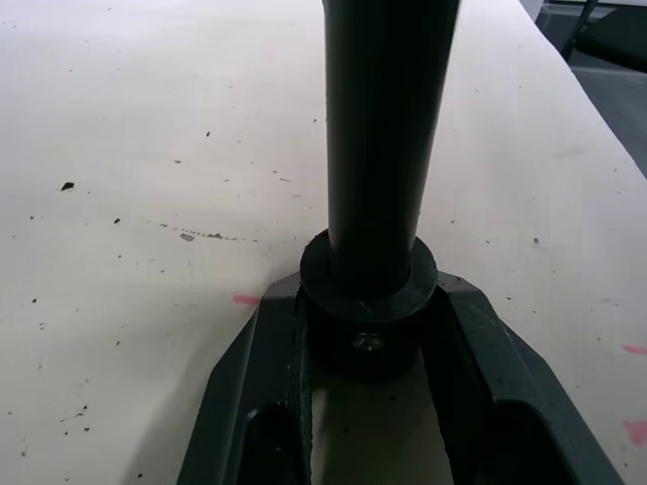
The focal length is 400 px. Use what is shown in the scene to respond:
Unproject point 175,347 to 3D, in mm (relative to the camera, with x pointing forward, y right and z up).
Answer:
(94, -36, -25)

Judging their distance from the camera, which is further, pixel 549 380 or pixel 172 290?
pixel 172 290

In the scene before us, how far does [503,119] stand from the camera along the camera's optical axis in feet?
0.591

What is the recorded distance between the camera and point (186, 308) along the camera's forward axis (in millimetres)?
101

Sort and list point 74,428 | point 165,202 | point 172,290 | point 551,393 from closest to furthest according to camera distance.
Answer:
point 551,393
point 74,428
point 172,290
point 165,202

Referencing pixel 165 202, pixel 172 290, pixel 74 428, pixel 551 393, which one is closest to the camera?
pixel 551 393

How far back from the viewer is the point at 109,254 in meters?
0.114

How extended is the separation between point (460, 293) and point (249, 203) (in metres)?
0.078

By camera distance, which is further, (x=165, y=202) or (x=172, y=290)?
(x=165, y=202)

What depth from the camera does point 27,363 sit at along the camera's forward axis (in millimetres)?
90

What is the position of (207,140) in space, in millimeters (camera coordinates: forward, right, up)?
(155, -46, 40)

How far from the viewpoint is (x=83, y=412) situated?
0.273 feet

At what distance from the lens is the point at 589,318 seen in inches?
4.13

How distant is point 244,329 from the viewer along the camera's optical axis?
0.249 ft

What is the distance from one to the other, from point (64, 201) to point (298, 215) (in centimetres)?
7.7

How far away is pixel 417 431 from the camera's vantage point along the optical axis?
0.271 ft

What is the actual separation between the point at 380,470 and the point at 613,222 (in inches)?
4.48

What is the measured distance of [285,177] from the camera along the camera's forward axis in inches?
5.55

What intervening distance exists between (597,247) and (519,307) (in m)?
0.041

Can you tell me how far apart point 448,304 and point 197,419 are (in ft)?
0.155

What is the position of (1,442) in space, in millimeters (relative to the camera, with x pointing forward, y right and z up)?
(79, -65, -40)

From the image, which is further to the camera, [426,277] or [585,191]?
[585,191]
